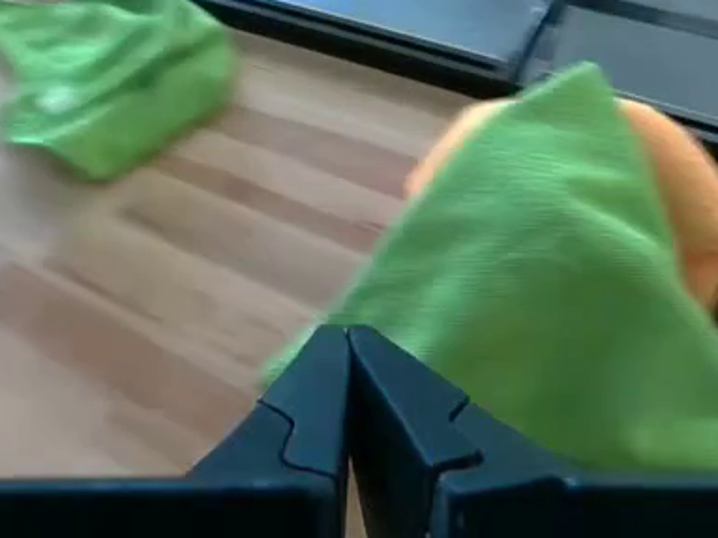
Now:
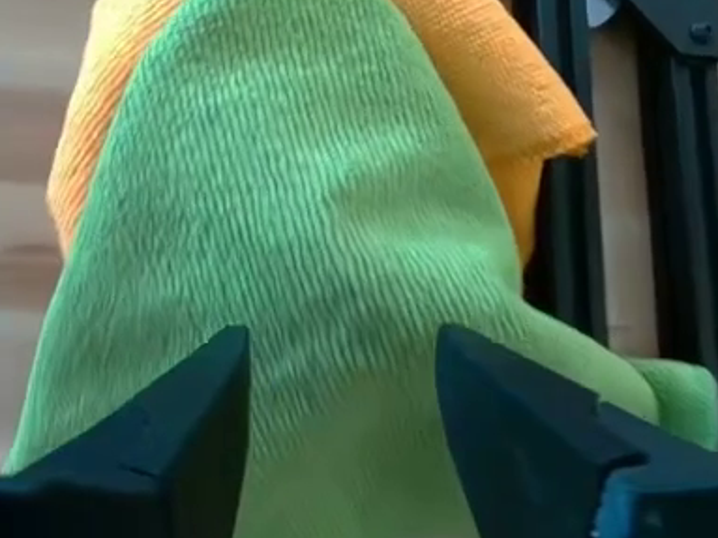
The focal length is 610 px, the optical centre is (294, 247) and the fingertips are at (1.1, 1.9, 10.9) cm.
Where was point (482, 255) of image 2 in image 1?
[649, 241]
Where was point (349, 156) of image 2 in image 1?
[582, 170]
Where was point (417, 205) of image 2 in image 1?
[614, 203]
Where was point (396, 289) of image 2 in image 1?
[590, 228]
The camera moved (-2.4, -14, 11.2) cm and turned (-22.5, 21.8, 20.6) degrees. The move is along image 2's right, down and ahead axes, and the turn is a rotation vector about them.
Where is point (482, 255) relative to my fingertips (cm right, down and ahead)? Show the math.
Match in image 1: (649, 241)
Lens distortion: small
Without the rotation = (649, 241) rotated by (22.5, -21.8, -20.6) degrees = (342, -79)
Disparity in y = -79 - 255 = -334 px
Pixels from centre = -79 - 247 = -326 px
Depth = (focal length × move down - pixels from centre × move ahead) / disparity = (610 × (-14) - (-326) × 11.2) / (-334) = (-8540 - (-3651.2)) / (-334) = -4888.8 / (-334) = 14.6 cm
Right of the camera = (x - centre x) × depth / focal length = (482 - 294) × 14.6 / 610 = 4.5 cm
Down from the camera = (y - centre y) × depth / focal length = (255 - 247) × 14.6 / 610 = 0.2 cm
Offset = (right, down, depth) - fingertips = (4.5, 0.2, 14.6) - (1.1, 1.9, 10.9) = (3.4, -1.7, 3.7) cm
Between the fingers? no
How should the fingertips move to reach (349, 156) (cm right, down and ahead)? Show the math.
Match in image 1: (582, 170)
Lens distortion: small
Without the rotation = (582, 170) rotated by (22.5, -21.8, -20.6) degrees = (264, -144)
Disparity in y = -144 - 156 = -300 px
Pixels from centre = -144 - 247 = -391 px
Depth = (focal length × move down - pixels from centre × move ahead) / disparity = (610 × (-14) - (-391) × 11.2) / (-300) = (-8540 - (-4379.2)) / (-300) = -4160.8 / (-300) = 13.9 cm
Right of the camera = (x - centre x) × depth / focal length = (349 - 294) × 13.9 / 610 = 1.3 cm
Down from the camera = (y - centre y) × depth / focal length = (156 - 247) × 13.9 / 610 = -2.1 cm
Offset = (right, down, depth) - fingertips = (1.3, -2.1, 13.9) - (1.1, 1.9, 10.9) = (0.2, -4.0, 3.0) cm
Between the fingers? no
